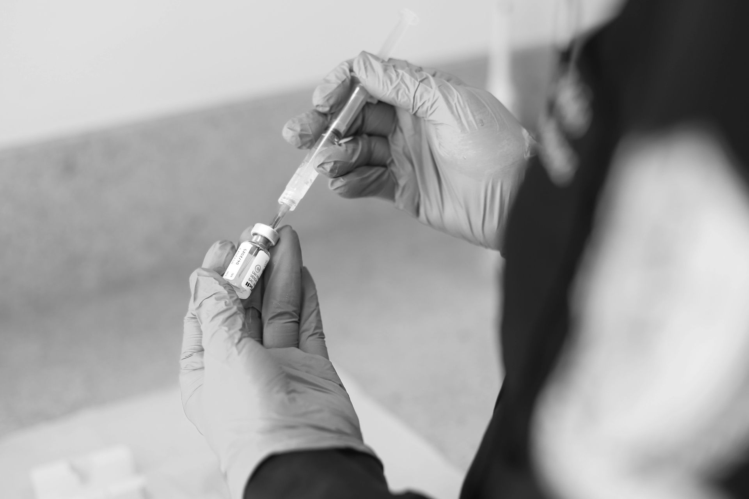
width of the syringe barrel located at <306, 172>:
1 cm.
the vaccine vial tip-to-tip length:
3 cm.
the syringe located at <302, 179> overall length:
16 cm.
